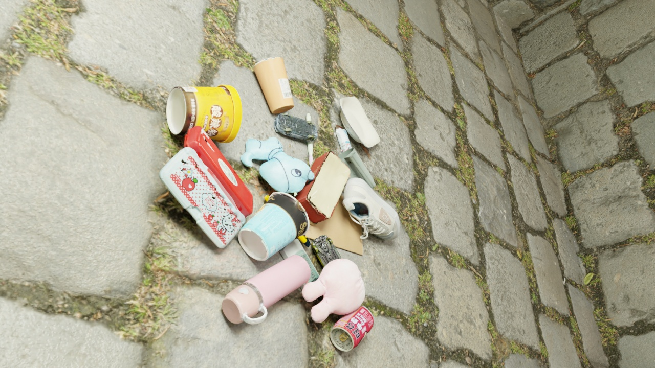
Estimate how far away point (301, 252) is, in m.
1.024
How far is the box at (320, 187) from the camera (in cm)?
111.7
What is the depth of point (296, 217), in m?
1.039
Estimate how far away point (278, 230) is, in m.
0.903
